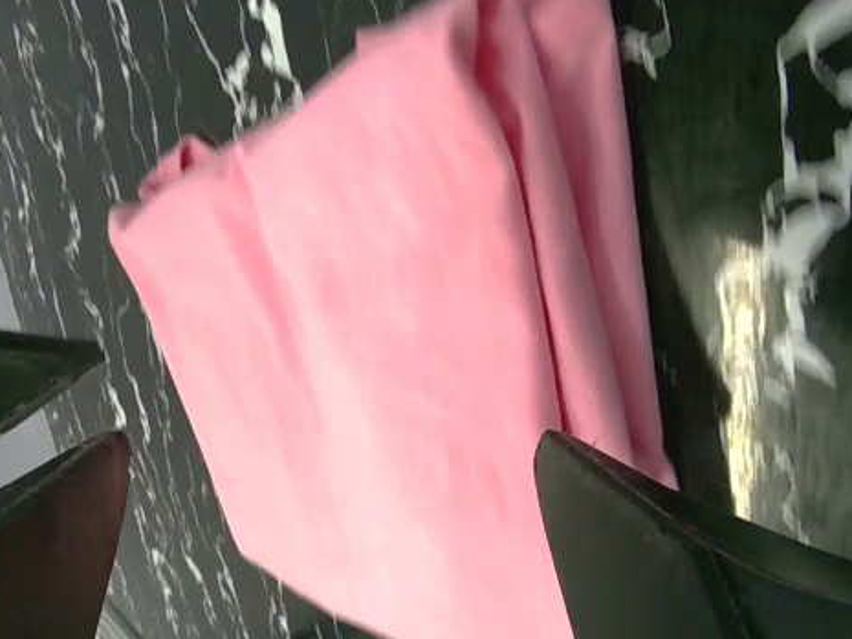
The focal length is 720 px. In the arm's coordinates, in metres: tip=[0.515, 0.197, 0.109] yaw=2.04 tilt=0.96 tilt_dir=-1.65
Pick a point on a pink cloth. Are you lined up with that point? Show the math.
Pink cloth: pixel (391, 286)
Going straight down, the gripper lands at: (531, 359)
Error right in the image ≈ -0.053 m
Error up in the image ≈ 0.007 m
Image right, in the arm's axes = (cos(yaw), sin(yaw)) = (cos(2.04), sin(2.04)) = (-0.452, 0.892)
Image up, in the arm's axes = (-sin(yaw), cos(yaw)) = (-0.892, -0.452)
Move = error right * image right + error up * image up = -0.053 * (-0.452, 0.892) + 0.007 * (-0.892, -0.452) = (0.018, -0.050) m
Target = tip + move = (0.515, 0.197) + (0.018, -0.050) = (0.533, 0.147) m
Distance to move = sqrt(0.018^2 + (-0.050)^2) = 0.053 m
Lined up (within 0.02 m)? 0.053 >= 0.02, so no
